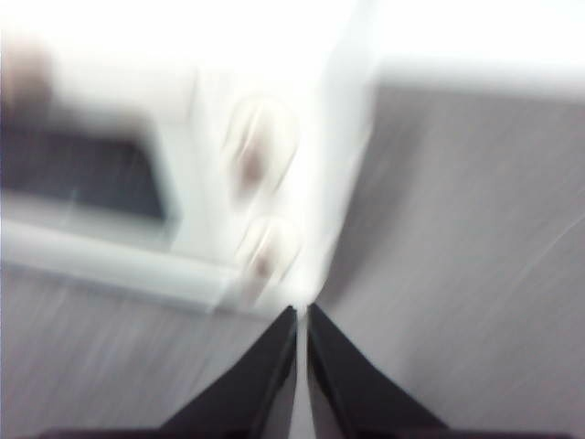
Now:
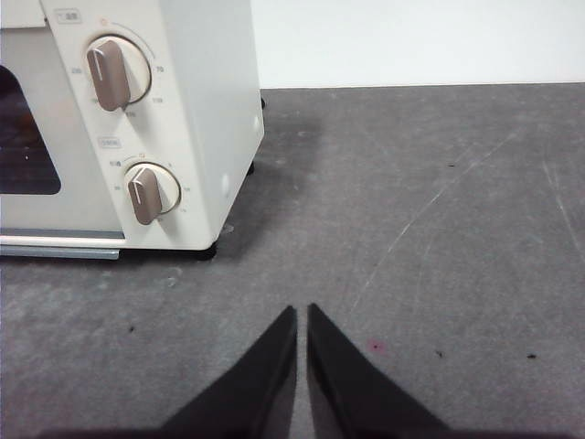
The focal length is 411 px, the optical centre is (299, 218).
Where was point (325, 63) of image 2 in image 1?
[425, 54]
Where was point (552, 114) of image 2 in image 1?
out of view
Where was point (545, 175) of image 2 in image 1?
out of view
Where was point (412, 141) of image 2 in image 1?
[517, 166]
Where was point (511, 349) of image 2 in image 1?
out of view
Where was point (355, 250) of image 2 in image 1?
[453, 305]
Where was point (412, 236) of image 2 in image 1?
[515, 296]
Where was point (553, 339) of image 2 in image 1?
out of view
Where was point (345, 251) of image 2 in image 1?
[444, 305]
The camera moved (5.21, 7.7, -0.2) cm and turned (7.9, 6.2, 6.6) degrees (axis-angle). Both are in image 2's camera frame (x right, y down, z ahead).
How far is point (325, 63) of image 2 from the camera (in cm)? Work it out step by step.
Match in image 1: (425, 54)
Lens distortion: small
With the camera's turn undone = (425, 54) rotated by (-7.9, -6.2, -6.6) degrees = (358, 110)
Parallax in y = 110 - 63 = 47 px
Pixels from centre = 110 - 218 = -108 px
Depth = (focal length * move down - pixels from centre * move ahead) / parallax = (411 * 7.7 - (-108) * (-0.2)) / 47 = (3164.7 - 21.6) / 47 = 3143.1 / 47 = 66.9 cm
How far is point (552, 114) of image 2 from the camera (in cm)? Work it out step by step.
Match in image 1: out of view, so can't triangulate
Depth by eye: about 54.5 cm
